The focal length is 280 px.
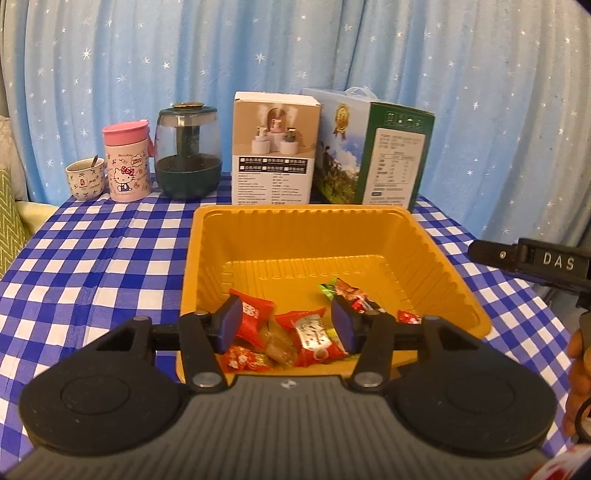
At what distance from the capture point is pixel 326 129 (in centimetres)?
44.8

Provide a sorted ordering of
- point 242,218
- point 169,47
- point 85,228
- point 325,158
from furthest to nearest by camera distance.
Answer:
point 169,47 > point 325,158 > point 85,228 > point 242,218

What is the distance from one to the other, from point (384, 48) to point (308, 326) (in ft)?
2.109

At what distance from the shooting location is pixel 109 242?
0.336 meters

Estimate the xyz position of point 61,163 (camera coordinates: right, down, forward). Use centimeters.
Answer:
(-84.9, -26.5, 75.1)

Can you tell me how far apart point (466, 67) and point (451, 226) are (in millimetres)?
481

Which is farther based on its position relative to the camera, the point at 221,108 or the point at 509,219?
the point at 509,219

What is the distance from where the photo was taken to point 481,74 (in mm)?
540

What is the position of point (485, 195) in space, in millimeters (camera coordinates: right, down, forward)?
(681, -132, 774)

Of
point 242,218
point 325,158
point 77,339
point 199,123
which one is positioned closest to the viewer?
point 77,339

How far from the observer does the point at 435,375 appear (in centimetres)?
5.6

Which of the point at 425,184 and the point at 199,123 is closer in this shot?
the point at 199,123

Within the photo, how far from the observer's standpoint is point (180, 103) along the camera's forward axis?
42.0 centimetres

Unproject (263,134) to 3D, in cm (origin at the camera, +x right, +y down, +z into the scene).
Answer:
(-3.8, -15.2, 40.1)

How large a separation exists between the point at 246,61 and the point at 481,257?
27.64 inches

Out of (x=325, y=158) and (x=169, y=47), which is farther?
(x=169, y=47)

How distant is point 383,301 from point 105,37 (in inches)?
37.17

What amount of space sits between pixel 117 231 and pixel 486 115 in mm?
943

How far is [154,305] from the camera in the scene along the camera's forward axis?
262 mm

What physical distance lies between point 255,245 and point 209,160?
0.715 ft

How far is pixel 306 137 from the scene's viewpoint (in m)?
0.412

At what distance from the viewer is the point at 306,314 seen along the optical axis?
9.73 inches

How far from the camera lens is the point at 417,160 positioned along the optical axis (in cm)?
38.6
